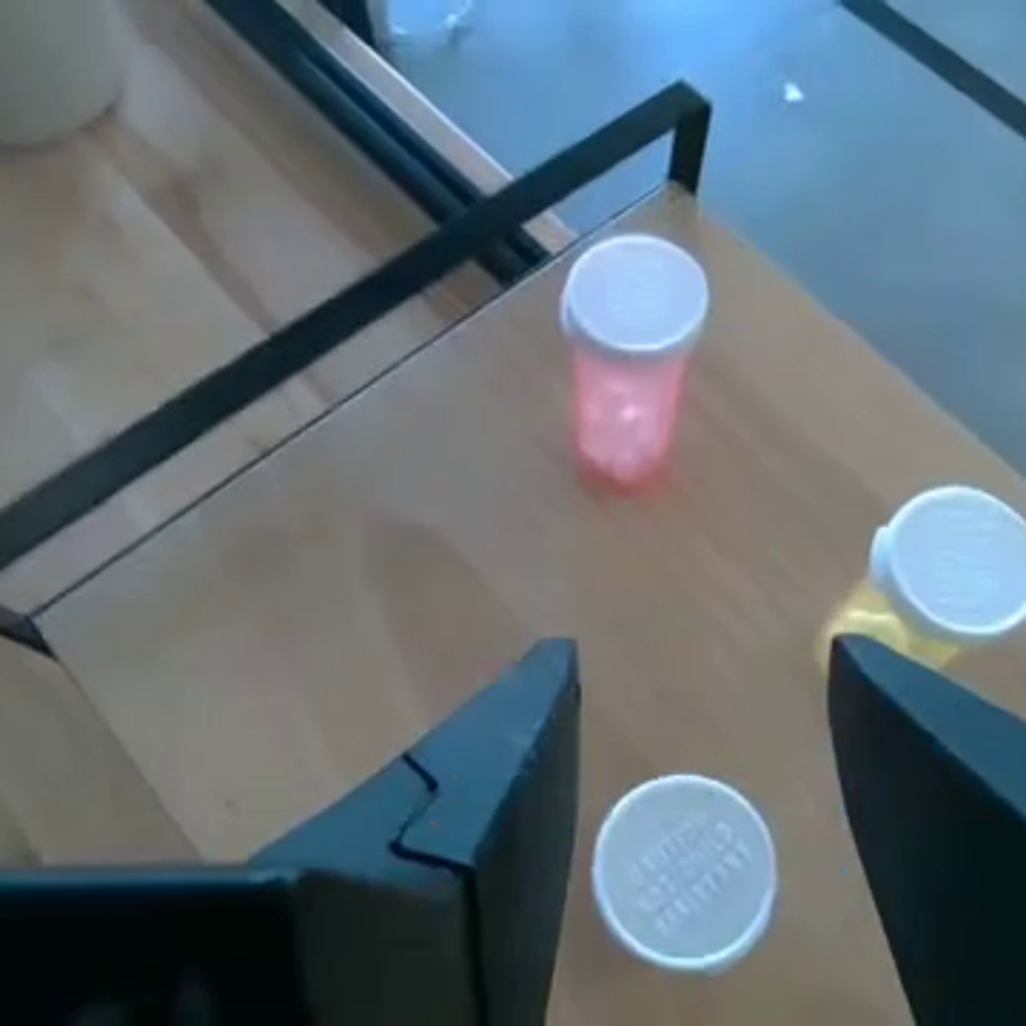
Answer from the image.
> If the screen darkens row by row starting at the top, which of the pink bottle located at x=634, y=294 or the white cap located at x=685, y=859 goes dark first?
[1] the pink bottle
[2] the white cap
1
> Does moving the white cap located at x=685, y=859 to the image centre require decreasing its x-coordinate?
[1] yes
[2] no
1
